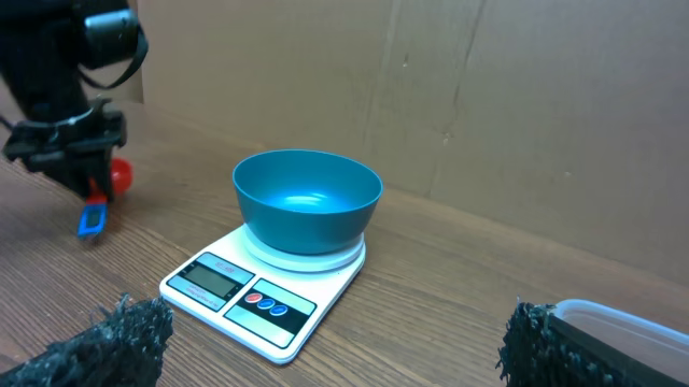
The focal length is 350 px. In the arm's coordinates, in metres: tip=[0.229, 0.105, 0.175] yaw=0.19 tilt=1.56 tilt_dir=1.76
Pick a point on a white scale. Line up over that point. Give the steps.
White scale: at (262, 291)
Spot straight below the gripper: below the image
Offset right in the image ≈ -0.054 m
Offset up in the image ≈ 0.191 m
Image right, in the arm's axes = (cos(yaw), sin(yaw)) = (cos(0.19), sin(0.19)) = (0.982, 0.189)
Image up, in the arm's axes = (-sin(yaw), cos(yaw)) = (-0.189, 0.982)
Move = offset right × image right + offset up × image up = -0.054 × (0.982, 0.189) + 0.191 × (-0.189, 0.982) = (-0.089, 0.177) m
Goal = tip + move = (0.229, 0.105) + (-0.089, 0.177) = (0.140, 0.282) m
Distance to move = √((-0.089)² + 0.177²) = 0.198 m
Lined up already (within 0.02 m)? 0.198 ≥ 0.02, so no
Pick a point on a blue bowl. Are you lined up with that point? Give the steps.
Blue bowl: at (309, 192)
Spot straight below the gripper: below the image
Offset right in the image ≈ -0.027 m
Offset up in the image ≈ 0.354 m
Image right, in the arm's axes = (cos(yaw), sin(yaw)) = (cos(0.19), sin(0.19)) = (0.982, 0.189)
Image up, in the arm's axes = (-sin(yaw), cos(yaw)) = (-0.189, 0.982)
Move = offset right × image right + offset up × image up = -0.027 × (0.982, 0.189) + 0.354 × (-0.189, 0.982) = (-0.093, 0.343) m
Goal = tip + move = (0.229, 0.105) + (-0.093, 0.343) = (0.136, 0.448) m
Distance to move = √((-0.093)² + 0.343²) = 0.355 m
Lined up (within 0.02 m)? 0.355 ≥ 0.02, so no
